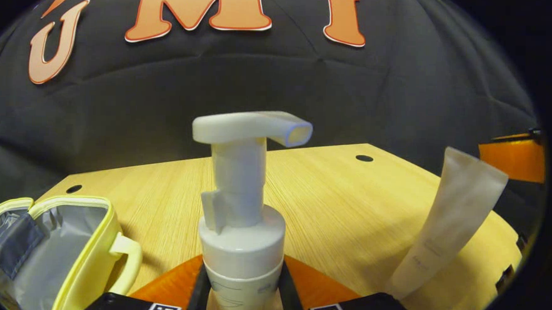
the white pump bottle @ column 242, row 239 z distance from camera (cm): 8.6
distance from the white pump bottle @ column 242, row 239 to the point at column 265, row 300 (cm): 7.2
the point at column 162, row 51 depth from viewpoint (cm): 37.8
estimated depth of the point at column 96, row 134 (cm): 40.0
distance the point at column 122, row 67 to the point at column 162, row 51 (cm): 11.8
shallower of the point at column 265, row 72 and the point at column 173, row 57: point at column 173, row 57
